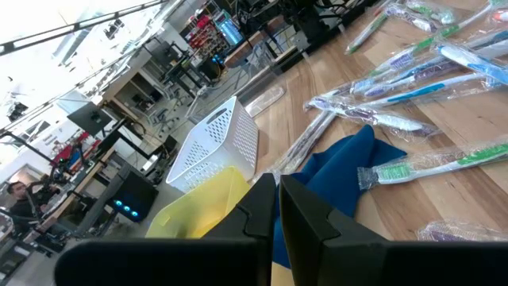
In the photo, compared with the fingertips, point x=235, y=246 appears lower.
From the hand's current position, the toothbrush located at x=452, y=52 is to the right.
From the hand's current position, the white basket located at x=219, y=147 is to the left.
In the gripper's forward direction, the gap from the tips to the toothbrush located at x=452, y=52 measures 21.9 cm.
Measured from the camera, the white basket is 41.3 cm away.
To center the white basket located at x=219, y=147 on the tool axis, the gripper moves 7.0 cm left and 8.9 cm down.
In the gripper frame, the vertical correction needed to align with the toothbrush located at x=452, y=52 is 5.7 cm up.
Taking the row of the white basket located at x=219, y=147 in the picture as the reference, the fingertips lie below it.
